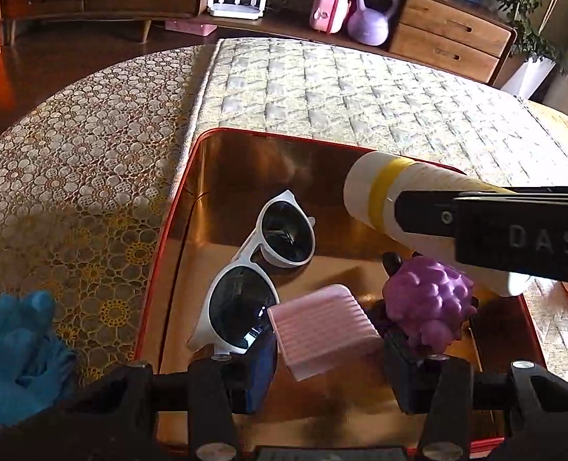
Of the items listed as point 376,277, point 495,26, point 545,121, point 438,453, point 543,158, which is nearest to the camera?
point 438,453

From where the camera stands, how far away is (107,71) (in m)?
0.40

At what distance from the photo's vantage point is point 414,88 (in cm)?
47.4

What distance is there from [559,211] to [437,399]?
0.169ft

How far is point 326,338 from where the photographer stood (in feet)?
0.47

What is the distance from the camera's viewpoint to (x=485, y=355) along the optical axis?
19.6 centimetres

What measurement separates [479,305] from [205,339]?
15.7 cm

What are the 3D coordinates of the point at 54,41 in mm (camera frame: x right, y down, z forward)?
(-1164, -931, 1497)

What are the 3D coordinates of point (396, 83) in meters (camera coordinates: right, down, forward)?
(0.144, -0.197, 0.472)

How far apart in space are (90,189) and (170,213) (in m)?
0.14

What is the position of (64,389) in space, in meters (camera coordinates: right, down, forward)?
(-0.109, 0.074, 0.154)

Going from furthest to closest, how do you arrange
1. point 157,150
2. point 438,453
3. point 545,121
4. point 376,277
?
point 545,121 → point 157,150 → point 376,277 → point 438,453

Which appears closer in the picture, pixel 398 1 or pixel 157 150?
pixel 157 150

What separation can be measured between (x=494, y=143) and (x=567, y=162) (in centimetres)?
15.2

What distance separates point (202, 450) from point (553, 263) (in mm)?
87

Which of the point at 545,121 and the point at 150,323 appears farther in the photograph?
the point at 545,121

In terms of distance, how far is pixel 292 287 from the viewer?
0.744ft

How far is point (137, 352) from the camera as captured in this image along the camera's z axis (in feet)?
0.42

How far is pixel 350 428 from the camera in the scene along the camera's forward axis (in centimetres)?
17.3

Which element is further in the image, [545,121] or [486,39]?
[486,39]

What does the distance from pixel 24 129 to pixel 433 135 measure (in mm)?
428

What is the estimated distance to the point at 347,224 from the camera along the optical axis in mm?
264

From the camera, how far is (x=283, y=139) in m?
0.23
